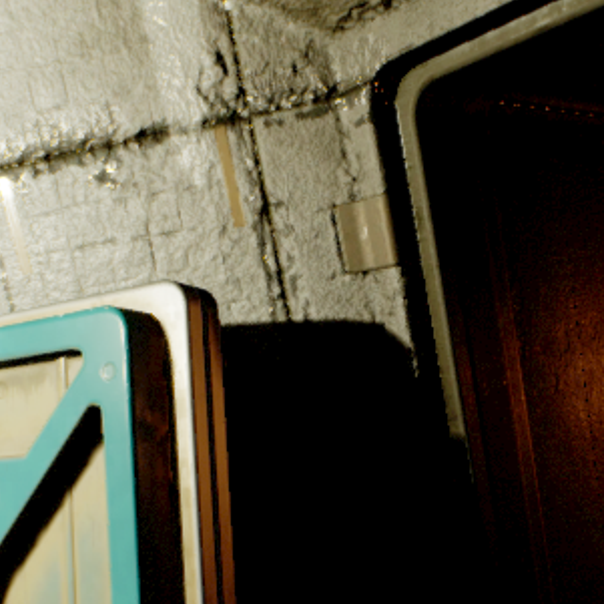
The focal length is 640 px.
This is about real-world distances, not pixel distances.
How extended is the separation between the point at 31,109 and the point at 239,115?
0.59 meters

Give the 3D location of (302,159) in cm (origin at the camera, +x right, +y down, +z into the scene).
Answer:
(1, -37, 183)

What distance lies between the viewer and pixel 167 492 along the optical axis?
1.39 metres

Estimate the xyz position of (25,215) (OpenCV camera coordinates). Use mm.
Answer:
(-777, -227, 1998)

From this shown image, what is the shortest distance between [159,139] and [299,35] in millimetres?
473

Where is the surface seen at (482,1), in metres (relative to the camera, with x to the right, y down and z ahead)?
(0.40, -0.64, 1.46)

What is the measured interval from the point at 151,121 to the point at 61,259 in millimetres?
475

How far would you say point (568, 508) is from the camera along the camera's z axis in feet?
7.35

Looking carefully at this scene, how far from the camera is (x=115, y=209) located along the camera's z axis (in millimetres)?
1943

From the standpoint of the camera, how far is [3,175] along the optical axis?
6.57ft

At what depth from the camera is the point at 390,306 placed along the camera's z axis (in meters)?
1.78

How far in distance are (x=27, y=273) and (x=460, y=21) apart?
137cm

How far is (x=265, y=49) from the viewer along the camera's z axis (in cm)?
184

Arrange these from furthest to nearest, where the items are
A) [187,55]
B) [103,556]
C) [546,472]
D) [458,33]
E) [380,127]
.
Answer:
[546,472] > [187,55] > [380,127] > [458,33] > [103,556]

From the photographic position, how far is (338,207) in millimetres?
1815

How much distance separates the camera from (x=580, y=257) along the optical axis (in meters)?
2.47

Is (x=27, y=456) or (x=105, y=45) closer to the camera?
(x=27, y=456)

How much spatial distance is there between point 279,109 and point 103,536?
3.86 ft

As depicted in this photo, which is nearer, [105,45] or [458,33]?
[458,33]

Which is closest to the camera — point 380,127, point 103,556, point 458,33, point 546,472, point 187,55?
point 103,556

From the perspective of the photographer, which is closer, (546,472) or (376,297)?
(376,297)

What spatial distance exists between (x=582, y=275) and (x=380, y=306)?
1121 millimetres

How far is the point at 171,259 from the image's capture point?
6.29 ft
